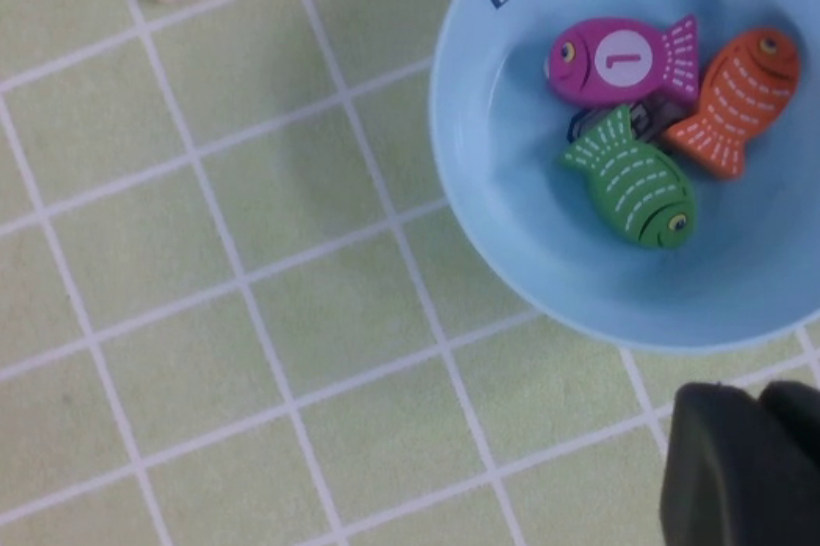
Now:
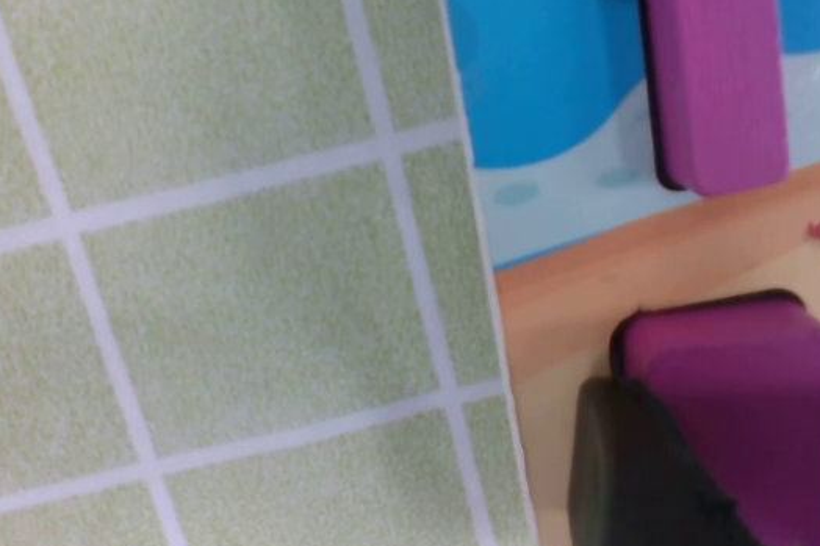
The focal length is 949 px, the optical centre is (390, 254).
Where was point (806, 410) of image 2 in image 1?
out of view
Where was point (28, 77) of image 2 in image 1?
out of view
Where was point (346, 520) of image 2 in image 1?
out of view
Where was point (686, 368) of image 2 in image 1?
out of view
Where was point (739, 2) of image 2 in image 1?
out of view
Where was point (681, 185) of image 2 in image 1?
out of view
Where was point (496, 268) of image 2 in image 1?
out of view
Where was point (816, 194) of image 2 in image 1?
out of view
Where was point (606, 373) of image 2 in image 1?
out of view
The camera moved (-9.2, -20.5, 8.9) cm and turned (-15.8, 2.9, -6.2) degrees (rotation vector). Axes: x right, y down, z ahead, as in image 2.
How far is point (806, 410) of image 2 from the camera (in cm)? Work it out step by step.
Same point in image 1: out of view, so can't triangulate
Depth by eye ≈ 11.1 cm
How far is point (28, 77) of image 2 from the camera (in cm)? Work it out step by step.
Same point in image 1: out of view, so can't triangulate
Depth by eye ≈ 13.6 cm
